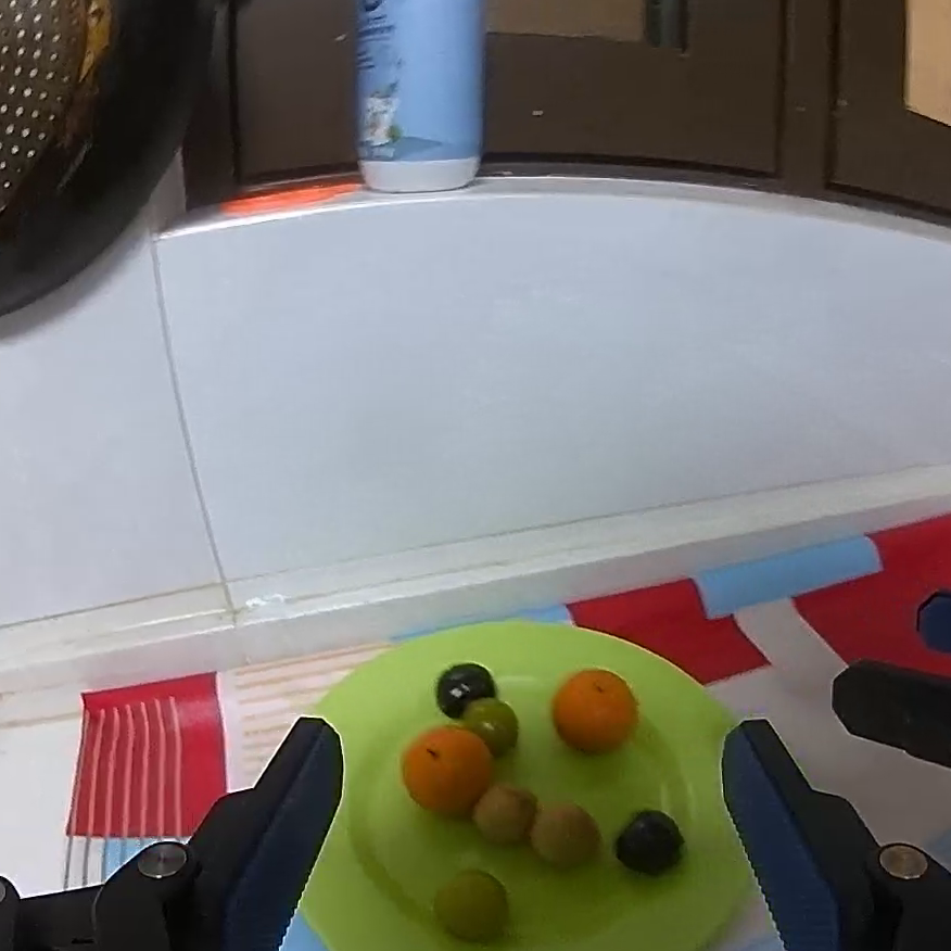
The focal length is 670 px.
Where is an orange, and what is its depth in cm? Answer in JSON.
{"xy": [596, 704], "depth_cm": 30.3}
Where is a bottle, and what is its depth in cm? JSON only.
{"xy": [404, 72], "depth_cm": 23.2}
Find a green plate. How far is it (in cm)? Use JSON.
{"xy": [591, 934], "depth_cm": 23.1}
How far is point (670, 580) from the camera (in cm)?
40.9
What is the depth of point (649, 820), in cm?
25.5
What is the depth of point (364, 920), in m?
0.227
